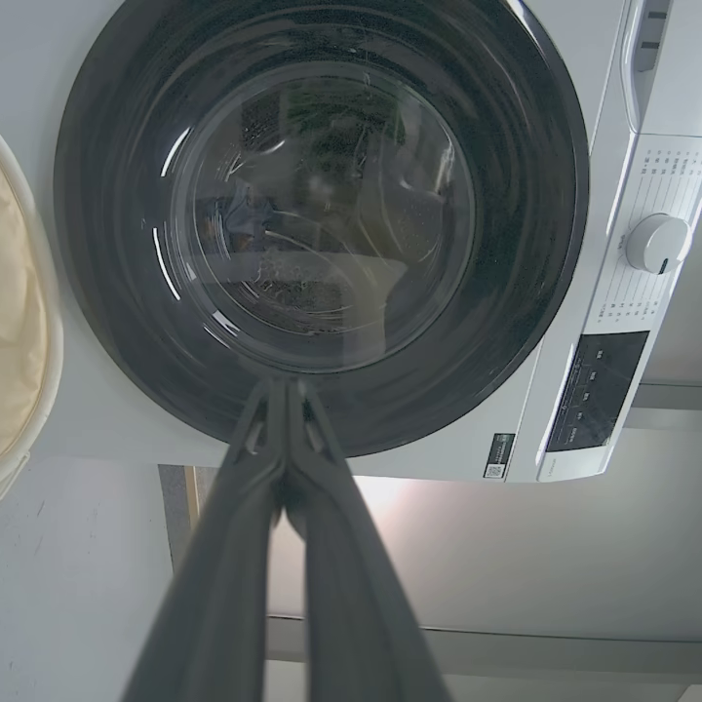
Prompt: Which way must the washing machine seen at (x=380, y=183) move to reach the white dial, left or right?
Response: right

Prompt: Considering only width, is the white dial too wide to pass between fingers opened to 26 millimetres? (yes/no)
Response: Yes

